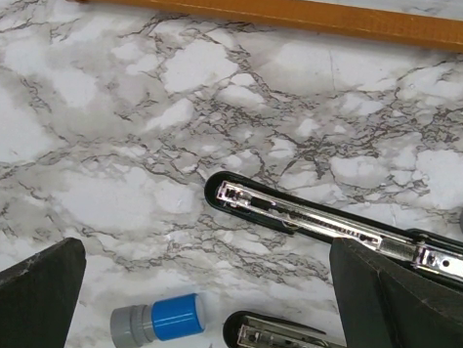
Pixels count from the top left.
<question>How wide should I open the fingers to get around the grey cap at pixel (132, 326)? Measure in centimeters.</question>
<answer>2.8 cm.</answer>
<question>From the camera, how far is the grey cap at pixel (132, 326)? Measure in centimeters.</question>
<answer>28.3 cm.</answer>
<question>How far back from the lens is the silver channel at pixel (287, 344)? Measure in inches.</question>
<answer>10.5 in.</answer>
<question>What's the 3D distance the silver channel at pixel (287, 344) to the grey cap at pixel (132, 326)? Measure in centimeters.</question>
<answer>10.3 cm.</answer>
